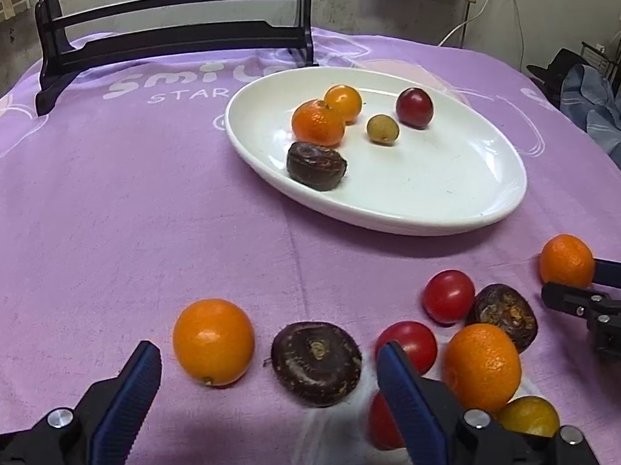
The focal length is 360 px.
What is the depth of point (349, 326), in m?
0.18
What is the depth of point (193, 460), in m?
0.14
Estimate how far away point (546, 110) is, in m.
0.39
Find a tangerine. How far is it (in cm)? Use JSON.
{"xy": [317, 121], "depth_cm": 26.1}
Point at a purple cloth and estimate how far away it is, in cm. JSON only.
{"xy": [61, 239], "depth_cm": 21.7}
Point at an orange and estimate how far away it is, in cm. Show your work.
Pixel: (213, 336)
Edge pixels: (176, 322), (251, 359)
Size in the image = √((251 − 176)² + (359 − 322)²) = 84 px
Physical size ≈ 3.6 cm
Depth = focal length × physical size / size in the image = 360 × 3.6 / 84 = 15.4 cm
